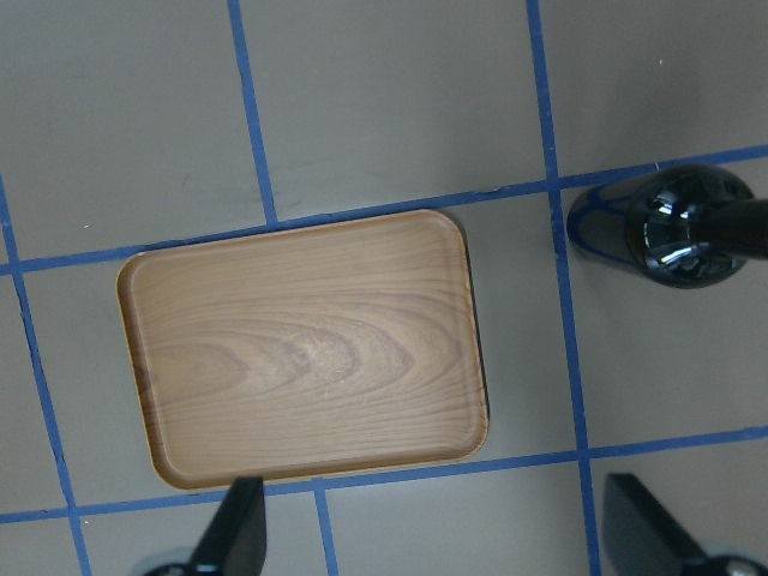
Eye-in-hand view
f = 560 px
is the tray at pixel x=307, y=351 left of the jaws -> yep
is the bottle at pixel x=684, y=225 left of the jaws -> nope
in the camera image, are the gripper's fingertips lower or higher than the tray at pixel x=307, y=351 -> In the camera image, the gripper's fingertips appear lower than the tray at pixel x=307, y=351.
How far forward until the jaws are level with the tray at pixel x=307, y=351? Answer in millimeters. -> The tray at pixel x=307, y=351 is 335 millimeters ahead.
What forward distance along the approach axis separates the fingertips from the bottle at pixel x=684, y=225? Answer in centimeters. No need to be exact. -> Something like 15 centimeters.
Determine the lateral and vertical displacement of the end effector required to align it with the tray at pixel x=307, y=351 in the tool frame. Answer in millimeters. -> Move 84 millimeters to the left and 33 millimeters down.
